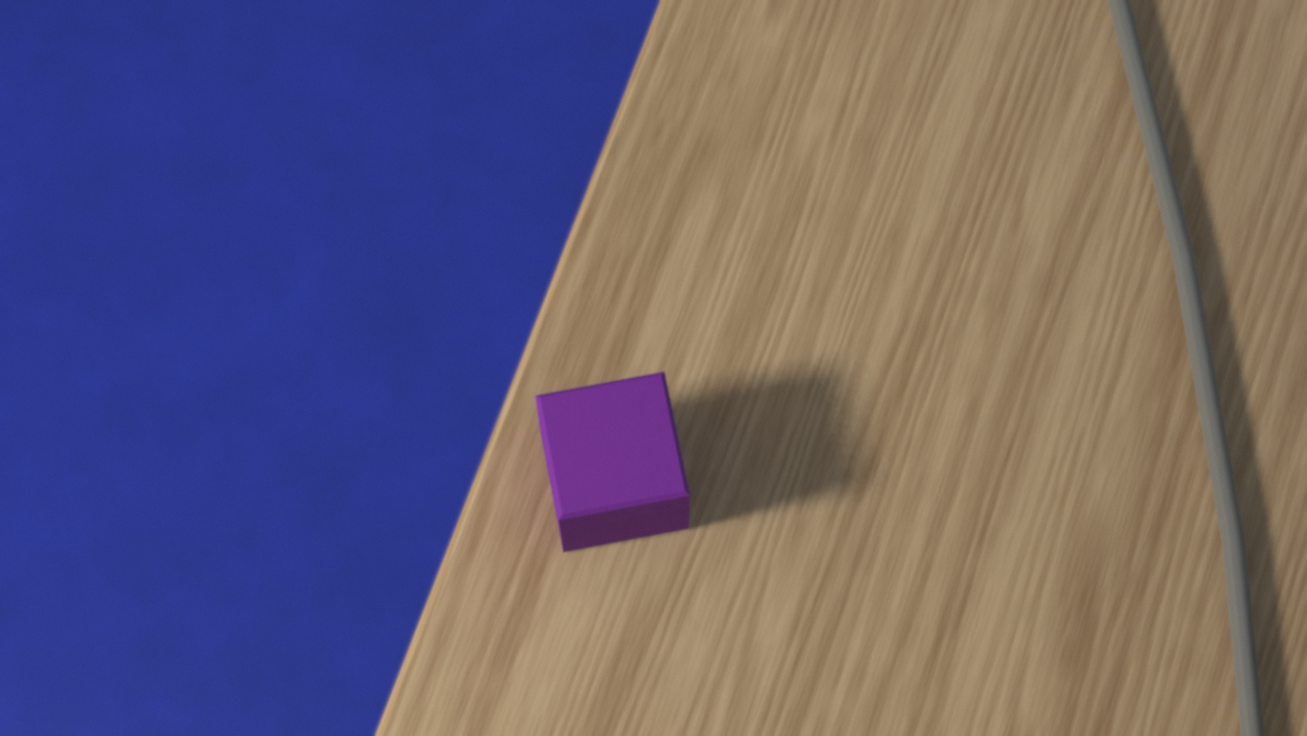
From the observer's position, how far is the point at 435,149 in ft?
5.307

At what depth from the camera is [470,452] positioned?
1.557 metres

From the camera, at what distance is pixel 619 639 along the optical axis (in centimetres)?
63.7

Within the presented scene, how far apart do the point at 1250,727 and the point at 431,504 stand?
959mm

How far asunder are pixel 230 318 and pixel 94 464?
4.53 inches

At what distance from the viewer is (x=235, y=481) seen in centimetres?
155.1

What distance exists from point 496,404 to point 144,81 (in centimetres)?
29.8

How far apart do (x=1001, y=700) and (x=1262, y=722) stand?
0.197 feet

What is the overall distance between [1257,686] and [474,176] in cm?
103.2

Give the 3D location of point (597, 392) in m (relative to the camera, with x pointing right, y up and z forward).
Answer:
(-0.013, -0.006, 0.624)

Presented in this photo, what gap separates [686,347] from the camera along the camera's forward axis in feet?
2.166

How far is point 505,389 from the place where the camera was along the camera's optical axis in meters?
1.569

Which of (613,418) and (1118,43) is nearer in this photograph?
(613,418)

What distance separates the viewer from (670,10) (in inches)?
27.14

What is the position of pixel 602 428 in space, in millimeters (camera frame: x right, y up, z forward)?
(-12, -14, 622)

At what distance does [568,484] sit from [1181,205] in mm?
171

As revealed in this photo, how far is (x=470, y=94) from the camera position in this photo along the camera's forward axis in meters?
1.629

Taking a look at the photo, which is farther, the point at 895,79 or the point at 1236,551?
the point at 895,79

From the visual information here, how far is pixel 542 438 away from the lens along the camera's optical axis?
0.629 m

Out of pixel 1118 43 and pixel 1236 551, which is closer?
pixel 1236 551

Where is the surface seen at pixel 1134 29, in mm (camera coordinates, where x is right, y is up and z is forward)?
(121, 85, 682)
